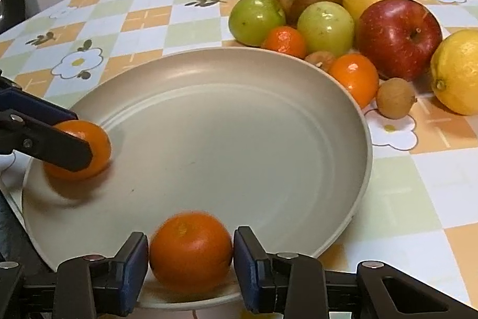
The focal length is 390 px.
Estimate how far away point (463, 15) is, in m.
0.32
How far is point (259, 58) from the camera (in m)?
0.27
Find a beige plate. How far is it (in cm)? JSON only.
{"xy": [251, 138], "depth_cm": 23.7}
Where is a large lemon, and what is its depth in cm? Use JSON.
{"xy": [469, 66], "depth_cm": 19.0}
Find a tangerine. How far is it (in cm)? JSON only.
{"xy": [189, 256], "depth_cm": 13.3}
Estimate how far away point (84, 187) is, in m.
0.23
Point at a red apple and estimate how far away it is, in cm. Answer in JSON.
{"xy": [399, 33], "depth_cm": 22.9}
